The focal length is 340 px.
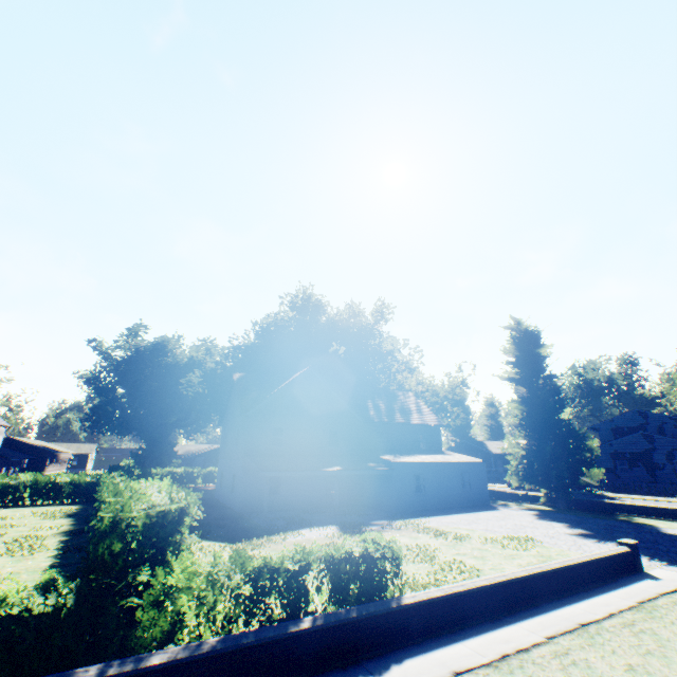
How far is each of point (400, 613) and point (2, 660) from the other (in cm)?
677

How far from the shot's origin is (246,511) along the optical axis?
24531 mm

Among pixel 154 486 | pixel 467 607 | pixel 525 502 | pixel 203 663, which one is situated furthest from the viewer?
pixel 525 502

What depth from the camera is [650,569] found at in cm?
1177

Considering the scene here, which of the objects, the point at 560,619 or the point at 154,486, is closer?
the point at 560,619

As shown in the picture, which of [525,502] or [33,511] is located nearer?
[33,511]

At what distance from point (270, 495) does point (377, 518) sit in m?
8.52

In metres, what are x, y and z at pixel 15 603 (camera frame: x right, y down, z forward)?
(-4.89, 4.01, 5.12)

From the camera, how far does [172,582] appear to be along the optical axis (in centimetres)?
625

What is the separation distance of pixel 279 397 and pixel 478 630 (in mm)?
22159

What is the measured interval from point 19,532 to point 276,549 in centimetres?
1438

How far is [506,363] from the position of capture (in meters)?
30.4

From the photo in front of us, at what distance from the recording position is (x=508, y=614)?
8.39m

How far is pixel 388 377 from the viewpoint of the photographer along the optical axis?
45.7 metres

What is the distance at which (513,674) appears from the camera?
239 inches

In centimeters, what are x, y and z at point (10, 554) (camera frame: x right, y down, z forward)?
(-1325, 873, 1366)

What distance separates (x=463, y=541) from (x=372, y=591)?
10468 millimetres

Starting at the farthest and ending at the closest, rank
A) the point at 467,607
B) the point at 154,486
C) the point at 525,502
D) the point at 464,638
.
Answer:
1. the point at 525,502
2. the point at 154,486
3. the point at 467,607
4. the point at 464,638

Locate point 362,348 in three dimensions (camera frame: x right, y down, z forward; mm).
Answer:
(3463, 1462, 49250)

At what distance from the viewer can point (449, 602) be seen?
7887 mm

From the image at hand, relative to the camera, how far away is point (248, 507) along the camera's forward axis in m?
24.7

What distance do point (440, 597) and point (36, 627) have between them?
765cm

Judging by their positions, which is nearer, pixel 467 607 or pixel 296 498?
pixel 467 607
